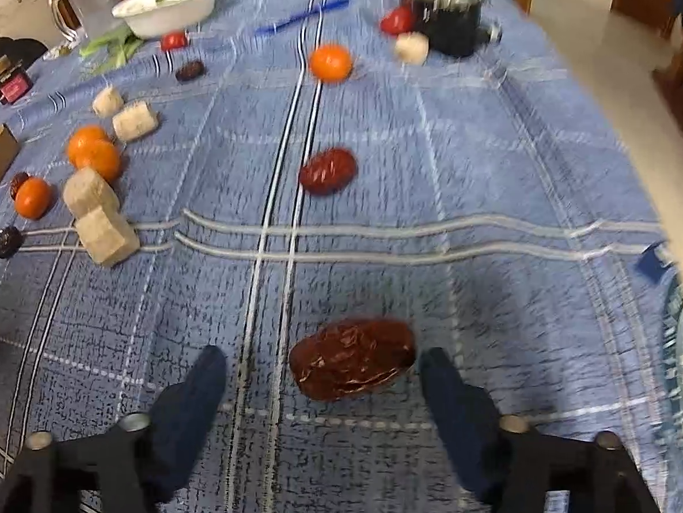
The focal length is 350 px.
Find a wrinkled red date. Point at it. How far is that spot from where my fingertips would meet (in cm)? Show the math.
Where the fingertips would meet: pixel (324, 355), depth ≈ 12.9 cm
Wrinkled red date: pixel (351, 355), depth ≈ 11.4 cm
Ahead = object depth − fingertip depth = 11.4 − 12.9 = -1.5 cm
Right of the fingertips ≈ 0.9 cm
Down from the fingertips ≈ -0.4 cm
Straight-line distance = √(ahead² + right² + down²) = √((-1.5)² + 0.9² + (-0.4)²) = 1.8 cm
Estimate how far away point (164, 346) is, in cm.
14.5
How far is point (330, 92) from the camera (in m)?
0.233
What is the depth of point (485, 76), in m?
0.224
